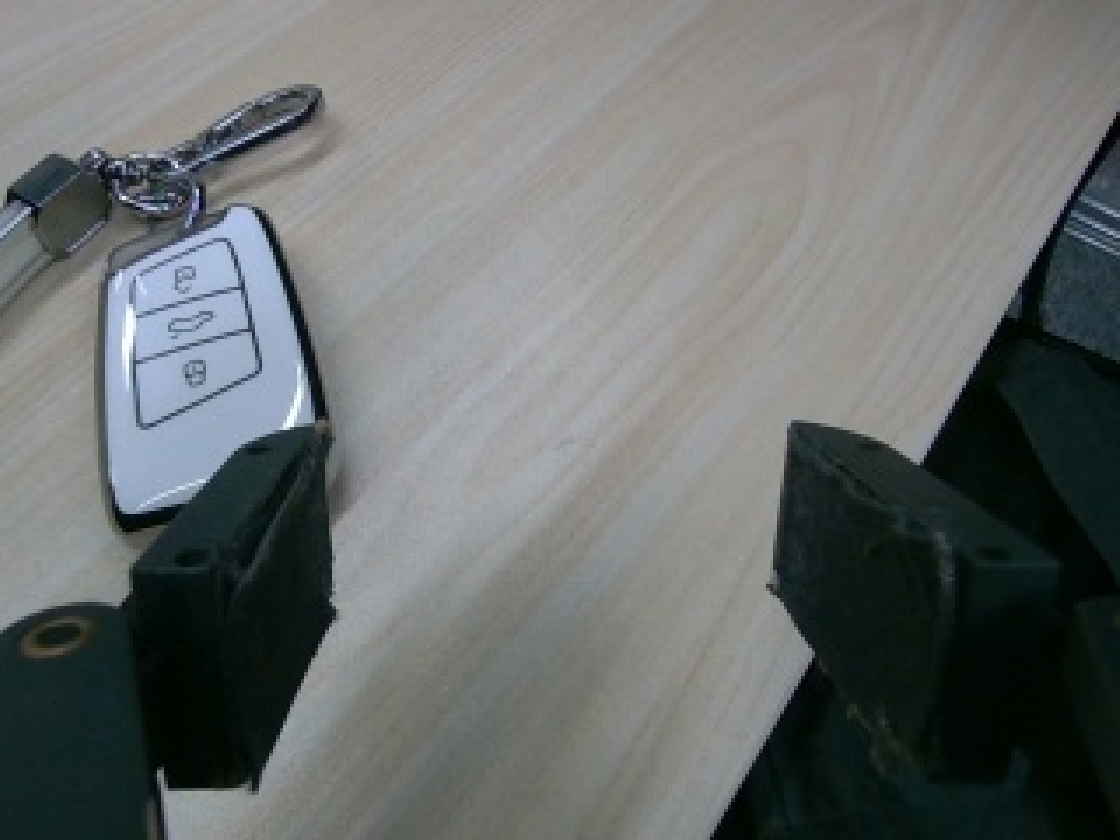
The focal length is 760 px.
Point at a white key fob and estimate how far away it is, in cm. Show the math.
Pixel: (211, 383)
Edge pixels: (103, 394), (306, 329)
Size in pixels = sqrt((306 - 103)**2 + (394 - 329)**2) = 213 px
Real size ~ 3.8 cm
Depth = focal length * real size / size in pixels = 760 * 3.8 / 213 = 13.6 cm
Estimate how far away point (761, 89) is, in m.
0.207
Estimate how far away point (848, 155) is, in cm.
19.7
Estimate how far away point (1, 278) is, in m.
0.154
